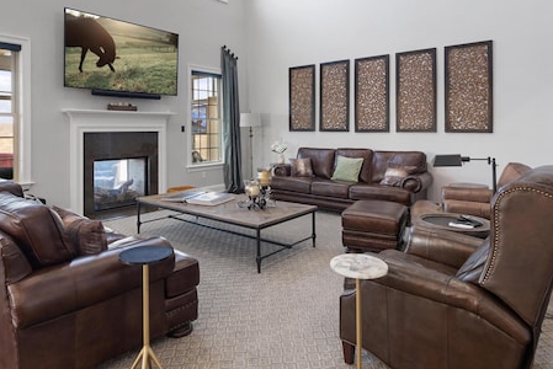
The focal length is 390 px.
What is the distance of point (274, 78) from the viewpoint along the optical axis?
7378 millimetres

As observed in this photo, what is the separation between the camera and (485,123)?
5277 mm

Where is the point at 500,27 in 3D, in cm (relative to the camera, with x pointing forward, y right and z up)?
(507, 290, 204)

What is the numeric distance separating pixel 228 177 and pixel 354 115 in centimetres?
257

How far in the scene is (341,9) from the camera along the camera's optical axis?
6420 millimetres

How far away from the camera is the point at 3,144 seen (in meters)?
4.68

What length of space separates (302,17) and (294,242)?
4.54m

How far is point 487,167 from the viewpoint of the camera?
5401mm

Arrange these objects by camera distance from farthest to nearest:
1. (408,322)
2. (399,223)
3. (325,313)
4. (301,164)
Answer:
(301,164), (399,223), (325,313), (408,322)

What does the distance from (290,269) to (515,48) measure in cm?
411

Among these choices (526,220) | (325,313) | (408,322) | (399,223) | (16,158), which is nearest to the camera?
(526,220)

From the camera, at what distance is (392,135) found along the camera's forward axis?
20.0ft

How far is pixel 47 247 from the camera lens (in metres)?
1.75

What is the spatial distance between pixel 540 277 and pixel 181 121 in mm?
5948

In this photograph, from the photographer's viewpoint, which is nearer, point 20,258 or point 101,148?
point 20,258

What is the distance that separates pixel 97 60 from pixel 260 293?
13.6 ft

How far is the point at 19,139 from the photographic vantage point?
15.7ft

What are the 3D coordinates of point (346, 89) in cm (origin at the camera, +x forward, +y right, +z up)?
(645, 116, 160)

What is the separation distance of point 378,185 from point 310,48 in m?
2.86

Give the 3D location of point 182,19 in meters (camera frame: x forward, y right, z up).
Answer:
(6.48, -1.62, 2.86)

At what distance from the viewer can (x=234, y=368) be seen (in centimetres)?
207

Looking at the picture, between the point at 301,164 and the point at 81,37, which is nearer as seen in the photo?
the point at 81,37
